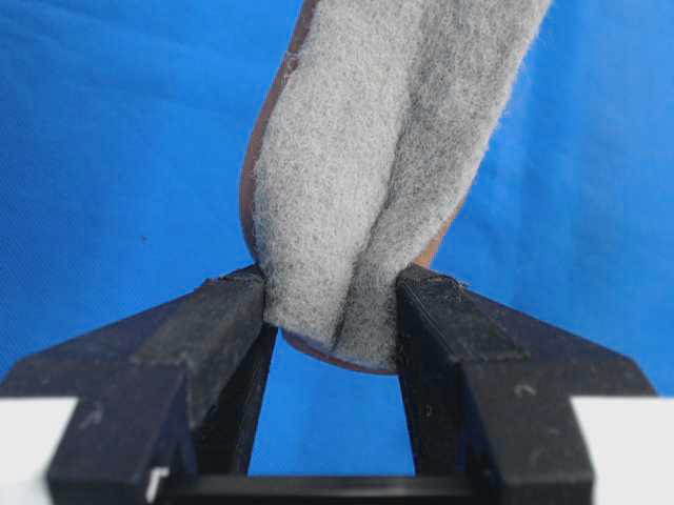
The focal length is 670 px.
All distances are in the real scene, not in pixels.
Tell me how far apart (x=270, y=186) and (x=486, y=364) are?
0.054m

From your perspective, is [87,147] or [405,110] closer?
[405,110]

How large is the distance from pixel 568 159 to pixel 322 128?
234 millimetres

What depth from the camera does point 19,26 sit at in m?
0.299

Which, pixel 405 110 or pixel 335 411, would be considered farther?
pixel 335 411

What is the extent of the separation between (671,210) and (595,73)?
7.9 cm

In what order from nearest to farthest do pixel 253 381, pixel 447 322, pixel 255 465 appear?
pixel 447 322 → pixel 253 381 → pixel 255 465

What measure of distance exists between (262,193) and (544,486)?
0.245 ft

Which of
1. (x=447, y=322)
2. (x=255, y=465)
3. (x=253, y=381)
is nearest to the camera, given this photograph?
(x=447, y=322)

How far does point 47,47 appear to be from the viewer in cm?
30.0

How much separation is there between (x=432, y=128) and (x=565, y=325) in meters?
0.214

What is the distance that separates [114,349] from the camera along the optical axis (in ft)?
0.323

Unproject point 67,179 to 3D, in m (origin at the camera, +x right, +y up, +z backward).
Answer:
(-0.111, 0.030, -0.290)

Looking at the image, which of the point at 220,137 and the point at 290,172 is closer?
the point at 290,172

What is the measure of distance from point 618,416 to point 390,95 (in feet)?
0.244

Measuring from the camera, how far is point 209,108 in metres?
0.307

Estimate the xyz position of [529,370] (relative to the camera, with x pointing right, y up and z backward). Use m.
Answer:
(0.027, -0.016, -0.089)

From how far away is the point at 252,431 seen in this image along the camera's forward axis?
0.444 ft

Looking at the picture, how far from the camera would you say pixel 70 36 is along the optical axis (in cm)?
30.3

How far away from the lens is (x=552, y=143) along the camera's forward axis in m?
0.328

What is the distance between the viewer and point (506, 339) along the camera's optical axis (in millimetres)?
99

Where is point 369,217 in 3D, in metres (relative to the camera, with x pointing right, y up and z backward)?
(0.008, 0.006, -0.127)

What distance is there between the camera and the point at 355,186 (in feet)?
0.418
